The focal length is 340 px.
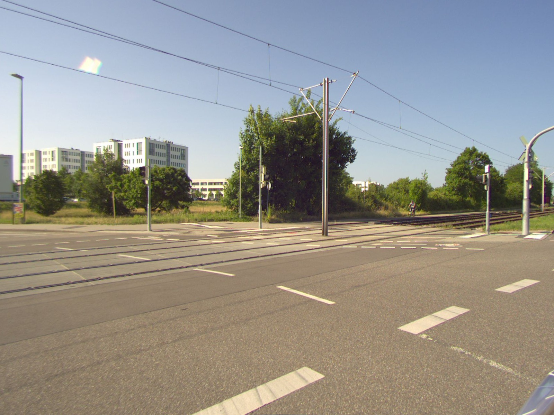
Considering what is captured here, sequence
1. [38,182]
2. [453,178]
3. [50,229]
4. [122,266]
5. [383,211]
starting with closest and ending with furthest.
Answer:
[122,266]
[50,229]
[383,211]
[453,178]
[38,182]

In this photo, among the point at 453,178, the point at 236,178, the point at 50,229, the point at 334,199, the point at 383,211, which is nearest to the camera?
the point at 50,229

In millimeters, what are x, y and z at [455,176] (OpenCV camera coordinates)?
(30765, -5216, 58554)

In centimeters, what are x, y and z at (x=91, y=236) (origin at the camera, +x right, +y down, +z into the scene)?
(-830, 122, 1555)

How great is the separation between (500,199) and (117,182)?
247 feet

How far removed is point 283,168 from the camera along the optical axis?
2866 centimetres

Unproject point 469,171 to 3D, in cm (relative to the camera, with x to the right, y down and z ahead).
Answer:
(3242, -587, 5710)

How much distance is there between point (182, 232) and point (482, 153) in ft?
208

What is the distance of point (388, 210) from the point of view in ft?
128

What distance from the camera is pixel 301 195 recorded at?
30191mm

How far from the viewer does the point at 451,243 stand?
1234cm

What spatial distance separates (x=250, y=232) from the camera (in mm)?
17252

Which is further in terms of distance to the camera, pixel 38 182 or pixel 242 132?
pixel 38 182

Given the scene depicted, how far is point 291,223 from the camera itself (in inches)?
912

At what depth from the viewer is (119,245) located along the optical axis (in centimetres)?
1257

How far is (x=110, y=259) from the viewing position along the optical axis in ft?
32.0

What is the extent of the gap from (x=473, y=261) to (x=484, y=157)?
210ft

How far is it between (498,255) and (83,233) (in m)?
16.8

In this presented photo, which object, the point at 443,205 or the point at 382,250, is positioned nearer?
the point at 382,250

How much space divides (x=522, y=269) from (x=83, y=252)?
1182 centimetres

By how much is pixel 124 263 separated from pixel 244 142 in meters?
19.7

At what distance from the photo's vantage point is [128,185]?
38899mm

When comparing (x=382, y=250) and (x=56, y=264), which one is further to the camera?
(x=382, y=250)
